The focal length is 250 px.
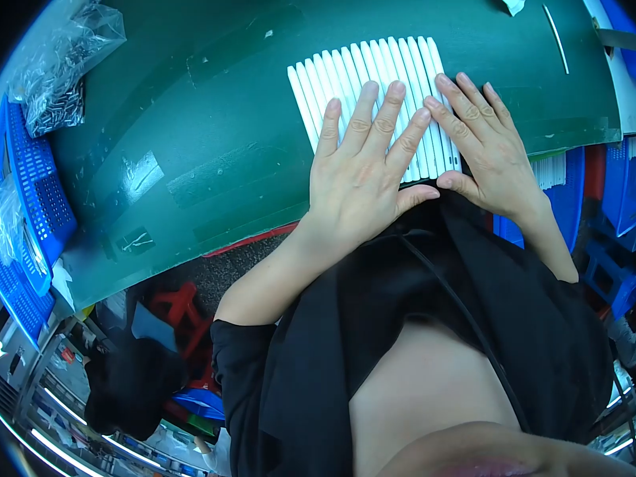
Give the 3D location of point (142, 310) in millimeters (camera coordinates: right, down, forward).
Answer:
(-1054, 407, 1130)

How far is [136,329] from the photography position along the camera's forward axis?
112.2 centimetres

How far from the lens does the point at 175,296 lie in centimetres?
145.0

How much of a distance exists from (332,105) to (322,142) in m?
0.038

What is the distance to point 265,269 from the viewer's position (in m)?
0.267

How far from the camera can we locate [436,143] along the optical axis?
22.1 cm

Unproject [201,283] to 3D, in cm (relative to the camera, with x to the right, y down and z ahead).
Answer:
(-74.4, 28.0, 141.7)

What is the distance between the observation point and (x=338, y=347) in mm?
179

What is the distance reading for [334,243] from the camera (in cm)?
23.6

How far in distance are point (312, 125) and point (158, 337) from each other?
4.534ft

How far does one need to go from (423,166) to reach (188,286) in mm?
1707

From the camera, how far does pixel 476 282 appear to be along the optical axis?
0.589ft

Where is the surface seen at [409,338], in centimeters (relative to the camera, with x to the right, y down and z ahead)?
(6.4, 7.1, 15.5)

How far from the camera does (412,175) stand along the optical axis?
0.240 meters

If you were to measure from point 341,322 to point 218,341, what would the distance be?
0.607ft

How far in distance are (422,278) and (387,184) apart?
0.308 feet

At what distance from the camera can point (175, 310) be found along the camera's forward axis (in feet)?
4.383

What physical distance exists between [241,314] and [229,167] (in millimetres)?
178
